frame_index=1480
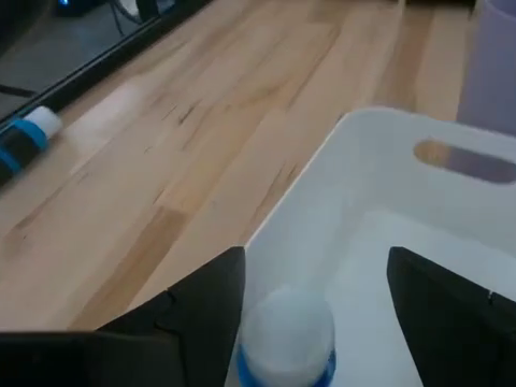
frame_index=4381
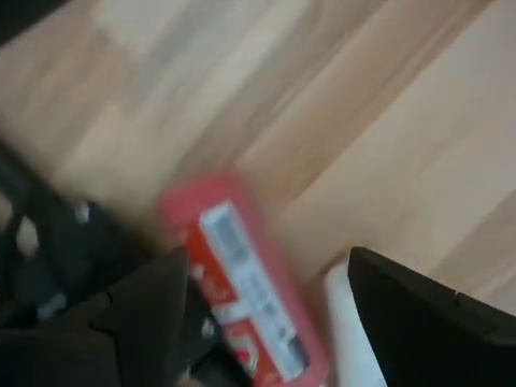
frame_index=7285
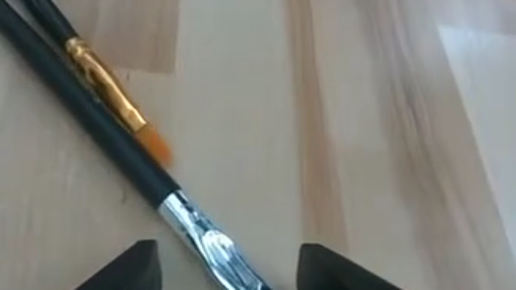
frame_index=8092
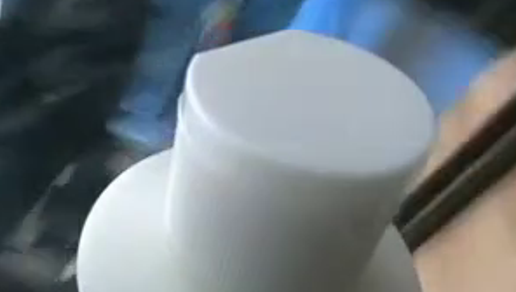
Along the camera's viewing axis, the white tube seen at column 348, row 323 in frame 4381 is 23.1 cm out.
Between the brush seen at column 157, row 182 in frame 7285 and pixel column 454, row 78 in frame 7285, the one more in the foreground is the brush seen at column 157, row 182 in frame 7285.
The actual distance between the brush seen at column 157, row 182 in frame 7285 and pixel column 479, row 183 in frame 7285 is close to 9.1 cm.
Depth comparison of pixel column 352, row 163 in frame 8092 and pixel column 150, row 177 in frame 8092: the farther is pixel column 150, row 177 in frame 8092.
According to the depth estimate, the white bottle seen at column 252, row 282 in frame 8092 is 6.5 cm from the camera.
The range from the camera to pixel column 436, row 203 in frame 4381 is 21.5 cm.
